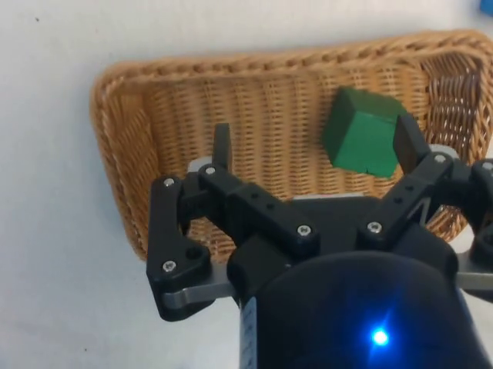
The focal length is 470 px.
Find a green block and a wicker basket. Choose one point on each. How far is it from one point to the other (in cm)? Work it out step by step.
Green block: pixel (360, 144), depth ≈ 35.2 cm
Wicker basket: pixel (231, 63), depth ≈ 31.9 cm
Gap in the image plane ≈ 10.8 cm
Depth gap = 35.2 − 31.9 = 3.3 cm
Total distance = √(gap in the image plane² + depth gap²) = √(10.8² + 3.3²) = 11.3 cm
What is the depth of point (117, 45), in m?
0.366
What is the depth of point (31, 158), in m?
0.422
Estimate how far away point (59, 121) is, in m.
0.402
